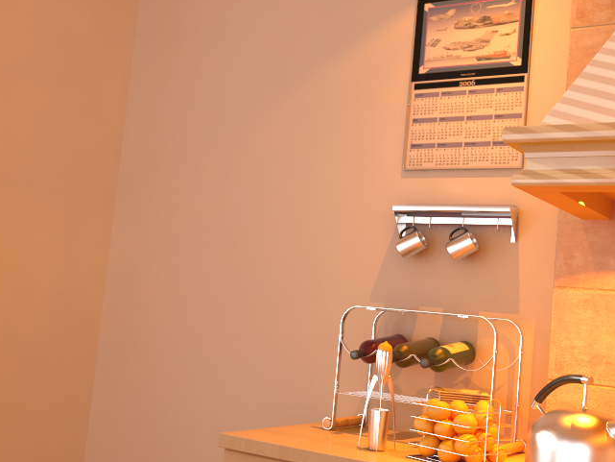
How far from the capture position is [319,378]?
2915mm

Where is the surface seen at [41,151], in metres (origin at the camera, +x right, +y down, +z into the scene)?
(-1.01, -0.30, 3.30)

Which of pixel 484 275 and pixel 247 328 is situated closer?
pixel 484 275

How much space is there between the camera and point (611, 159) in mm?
1783

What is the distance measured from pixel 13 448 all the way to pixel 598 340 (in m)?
2.17

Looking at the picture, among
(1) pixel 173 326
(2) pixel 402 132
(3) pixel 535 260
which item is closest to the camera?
(3) pixel 535 260

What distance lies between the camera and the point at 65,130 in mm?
3384

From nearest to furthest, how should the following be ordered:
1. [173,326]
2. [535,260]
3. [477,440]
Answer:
1. [477,440]
2. [535,260]
3. [173,326]

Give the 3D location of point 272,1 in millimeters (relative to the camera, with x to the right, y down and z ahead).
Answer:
(-134, -876, 3259)

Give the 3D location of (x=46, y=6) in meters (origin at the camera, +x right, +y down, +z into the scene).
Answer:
(-0.99, -0.86, 3.30)

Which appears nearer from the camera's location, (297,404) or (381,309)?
(381,309)

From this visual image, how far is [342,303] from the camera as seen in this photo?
2899 mm

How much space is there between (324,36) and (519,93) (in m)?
0.81

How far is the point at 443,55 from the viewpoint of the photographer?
9.18 feet

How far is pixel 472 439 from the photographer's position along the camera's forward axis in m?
2.07

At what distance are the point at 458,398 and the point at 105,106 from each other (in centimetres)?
198

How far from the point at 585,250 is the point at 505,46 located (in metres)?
0.75

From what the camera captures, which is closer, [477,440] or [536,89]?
[477,440]

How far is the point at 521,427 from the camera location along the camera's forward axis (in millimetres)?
2491

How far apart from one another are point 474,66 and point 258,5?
38.7 inches

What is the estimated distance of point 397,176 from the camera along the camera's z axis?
2843 mm

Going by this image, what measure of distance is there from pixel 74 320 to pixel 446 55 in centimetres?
179

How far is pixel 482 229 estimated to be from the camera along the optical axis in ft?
8.67
